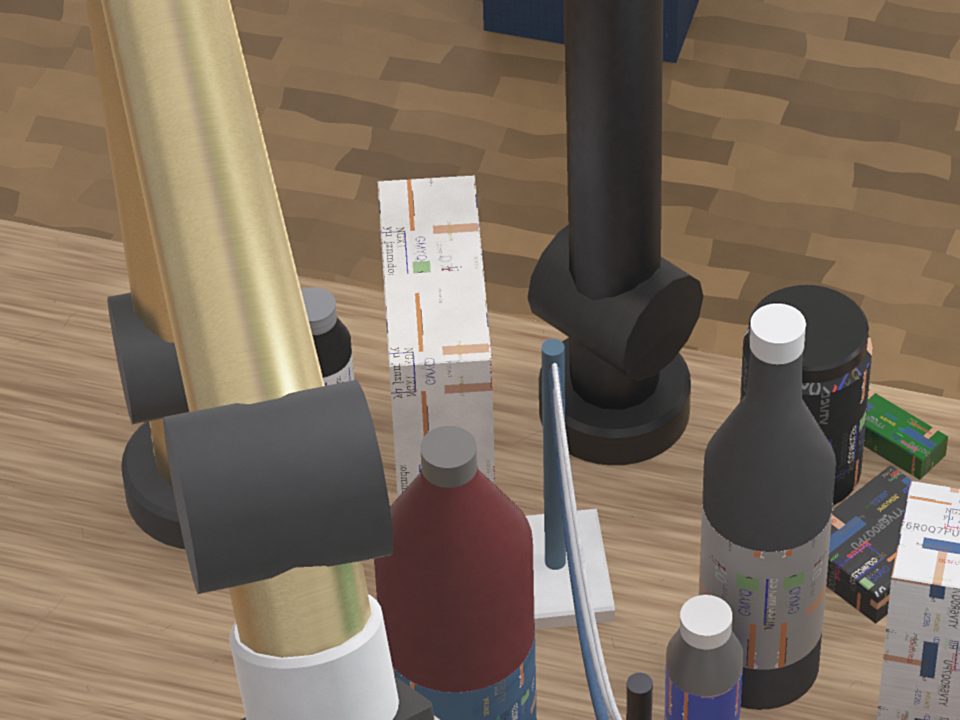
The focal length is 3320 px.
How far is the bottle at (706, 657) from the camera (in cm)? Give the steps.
Real size ≈ 4.4 cm
Opposite edges: (666, 656), (742, 658)
Size in the image = sqrt((742 - 666)^2 + (658 - 656)^2) = 76 px
Distance from the camera = focal length * real size / size in the image = 3320 * 4.4 / 76 = 192.2 cm
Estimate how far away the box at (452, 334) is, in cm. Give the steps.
Real size ≈ 6.0 cm
Opposite edges: (388, 339), (488, 332)
Size in the image = sqrt((488 - 388)^2 + (339 - 332)^2) = 100 px
Distance from the camera = focal length * real size / size in the image = 3320 * 6.0 / 100 = 199.2 cm
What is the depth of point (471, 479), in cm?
176.6
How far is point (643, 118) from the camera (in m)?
1.968
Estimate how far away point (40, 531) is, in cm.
213.6
